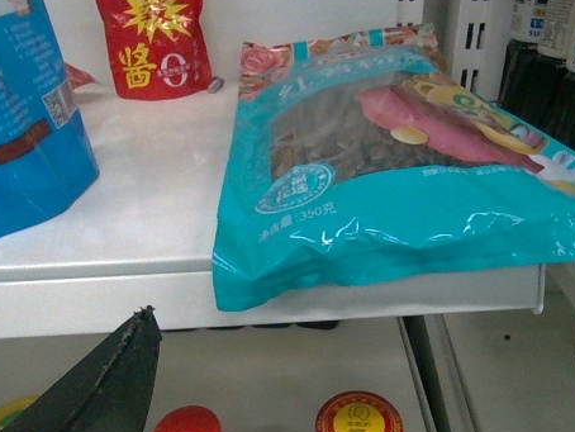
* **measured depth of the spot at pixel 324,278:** 22.5 cm
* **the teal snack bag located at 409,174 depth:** 23.8 cm
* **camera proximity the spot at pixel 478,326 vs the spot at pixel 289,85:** the spot at pixel 289,85
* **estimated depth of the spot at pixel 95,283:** 25.4 cm
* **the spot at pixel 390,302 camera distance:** 24.0 cm
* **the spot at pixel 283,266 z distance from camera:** 22.0 cm
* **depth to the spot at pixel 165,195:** 32.0 cm
